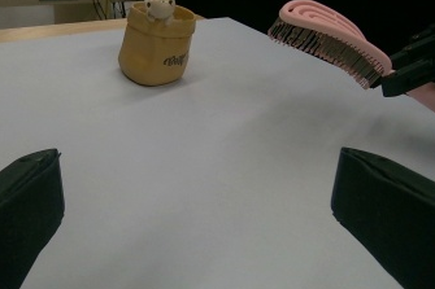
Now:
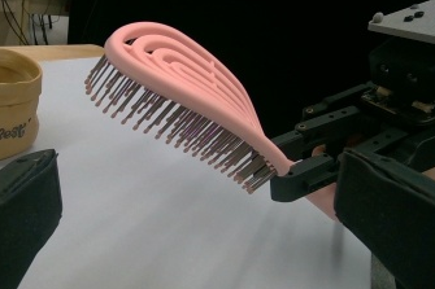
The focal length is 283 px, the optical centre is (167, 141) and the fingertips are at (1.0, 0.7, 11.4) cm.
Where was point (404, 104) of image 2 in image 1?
out of view
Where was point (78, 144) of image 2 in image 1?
[211, 77]
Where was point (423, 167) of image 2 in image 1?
out of view
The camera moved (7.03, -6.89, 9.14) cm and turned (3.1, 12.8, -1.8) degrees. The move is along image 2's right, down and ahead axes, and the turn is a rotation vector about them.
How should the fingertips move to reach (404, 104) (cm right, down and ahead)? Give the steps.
Same point in image 1: out of view, so can't triangulate
Depth by eye ≈ 19.1 cm
Right of the camera ≈ 16.2 cm
Down from the camera ≈ -2.5 cm
From the fingertips = (right, down, depth) − fingertips = (16.2, -2.5, 19.1) − (1.0, 0.7, 11.4) = (15.2, -3.2, 7.7) cm
Would the fingertips close on that exact spot? no
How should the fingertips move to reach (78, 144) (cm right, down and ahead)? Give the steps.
Same point in image 1: (211, 77)
Lens distortion: small
Corrected for the turn = (211, 77) rotated by (-3.1, -12.8, 1.8) degrees = (149, 94)
Disparity in x = 149 − 78 = 71 px
Pixels from centre = 149 − 167 = -18 px
Depth = (focal length × move right − pixels from centre × move ahead) ÷ disparity = (283 × 7.03 − (-18) × 9.14) ÷ 71 = (1989.49 − (-164.52)) ÷ 71 = 2154.01 ÷ 71 = 30.3 cm
Right of the camera = (x − centre x) × depth ÷ focal length = (78 − 167) × 30.3 ÷ 283 = -9.5 cm
Down from the camera = (y − centre y) × depth ÷ focal length = (144 − 141) × 30.3 ÷ 283 = 0.3 cm
From the fingertips = (right, down, depth) − fingertips = (-9.5, 0.3, 30.3) − (1.0, 0.7, 11.4) = (-10.5, -0.4, 18.9) cm
Would the fingertips close on that exact spot? no
